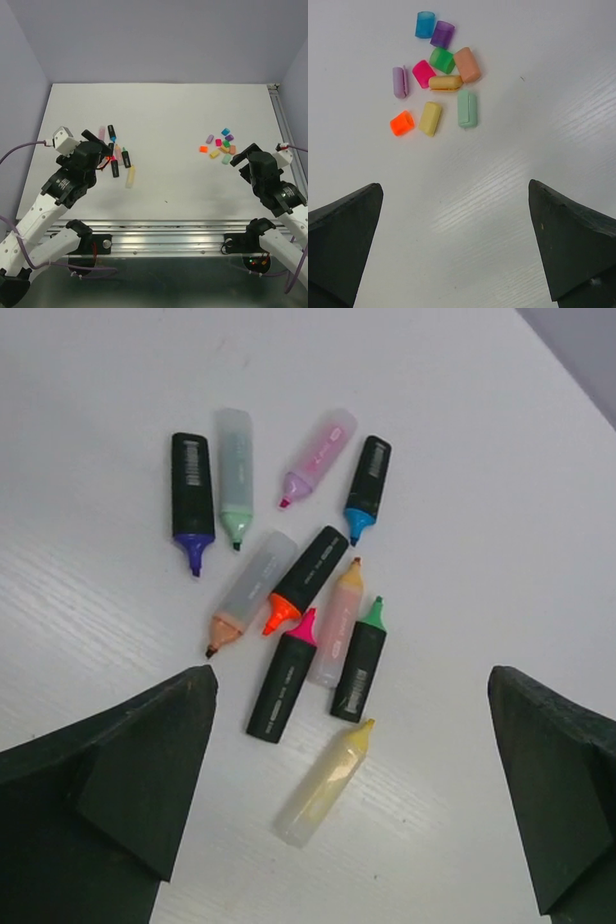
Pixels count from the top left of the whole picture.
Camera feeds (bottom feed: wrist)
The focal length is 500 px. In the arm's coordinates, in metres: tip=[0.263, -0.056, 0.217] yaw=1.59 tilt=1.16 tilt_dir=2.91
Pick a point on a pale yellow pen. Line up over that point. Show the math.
Pale yellow pen: at (324, 786)
Going straight down, the gripper lands at: (204, 706)
Offset right in the picture ≈ 0.086 m
Offset up in the picture ≈ -0.056 m
Picture right, in the arm's axes = (cos(yaw), sin(yaw)) = (cos(1.59), sin(1.59)) = (-0.019, 1.000)
Picture up, in the arm's axes = (-sin(yaw), cos(yaw)) = (-1.000, -0.019)
Move = offset right × picture right + offset up × picture up = 0.086 × (-0.019, 1.000) + (-0.056) × (-1.000, -0.019) = (0.054, 0.087) m
New position = tip + move = (0.263, -0.056) + (0.054, 0.087) = (0.317, 0.031) m
Distance to move = √(0.054² + 0.087²) = 0.102 m
Already lined up (within 0.02 m)? 0.102 ≥ 0.02, so no
